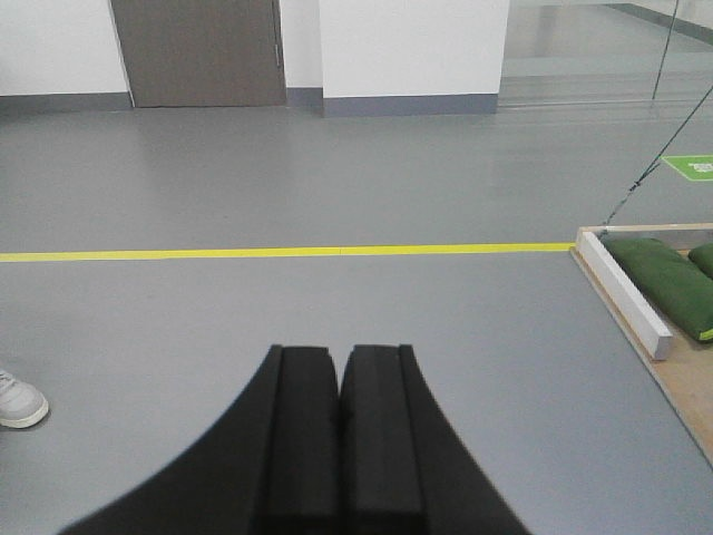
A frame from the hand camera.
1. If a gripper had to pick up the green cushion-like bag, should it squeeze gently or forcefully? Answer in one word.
Gently
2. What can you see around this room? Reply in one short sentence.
There is a grey floor with a yellow line, a door, white walls, a white shoe, and green cushion-like bags in a wooden frame.
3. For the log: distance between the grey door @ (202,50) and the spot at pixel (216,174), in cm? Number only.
107
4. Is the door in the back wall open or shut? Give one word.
Shut
